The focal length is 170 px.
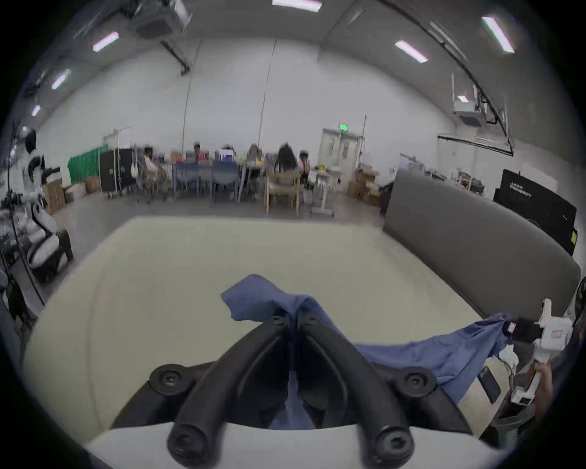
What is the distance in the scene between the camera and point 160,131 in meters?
4.028

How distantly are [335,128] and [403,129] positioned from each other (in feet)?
11.088

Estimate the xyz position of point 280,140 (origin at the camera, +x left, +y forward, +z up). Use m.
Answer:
(0.413, 5.141, 3.093)

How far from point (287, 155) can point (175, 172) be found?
2219 millimetres

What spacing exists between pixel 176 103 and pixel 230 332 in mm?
6776

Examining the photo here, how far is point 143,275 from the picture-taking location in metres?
0.513

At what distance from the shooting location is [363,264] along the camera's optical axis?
0.822 metres

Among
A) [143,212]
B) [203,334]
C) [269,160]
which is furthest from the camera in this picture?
[269,160]

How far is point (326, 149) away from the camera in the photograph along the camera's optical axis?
18.452ft

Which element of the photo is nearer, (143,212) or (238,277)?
(238,277)

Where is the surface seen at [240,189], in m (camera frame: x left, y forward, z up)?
(1.025, 3.228, 0.906)

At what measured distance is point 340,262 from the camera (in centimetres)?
82.4

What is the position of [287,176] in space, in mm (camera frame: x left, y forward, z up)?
(84, 2645, 924)

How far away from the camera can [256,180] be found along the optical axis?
394.7 cm

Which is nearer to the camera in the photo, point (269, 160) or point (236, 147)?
point (269, 160)

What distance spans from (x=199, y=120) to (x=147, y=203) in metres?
3.417

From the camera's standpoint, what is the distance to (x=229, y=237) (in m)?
0.908

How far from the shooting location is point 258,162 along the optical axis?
3.439 meters

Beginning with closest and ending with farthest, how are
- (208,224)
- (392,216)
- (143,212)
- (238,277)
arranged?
(238,277), (208,224), (392,216), (143,212)

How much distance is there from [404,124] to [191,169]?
316.33 inches

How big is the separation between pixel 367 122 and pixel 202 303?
7240 mm

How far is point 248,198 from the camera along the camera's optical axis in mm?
3669

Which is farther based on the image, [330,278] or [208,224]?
[208,224]
